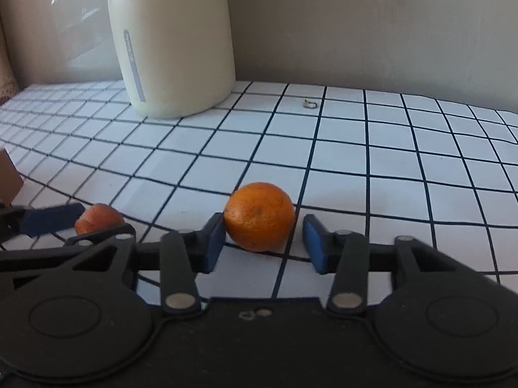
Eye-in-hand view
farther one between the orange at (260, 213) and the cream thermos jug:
the cream thermos jug
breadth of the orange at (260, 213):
3.7 cm
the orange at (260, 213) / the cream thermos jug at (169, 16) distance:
20.4 cm
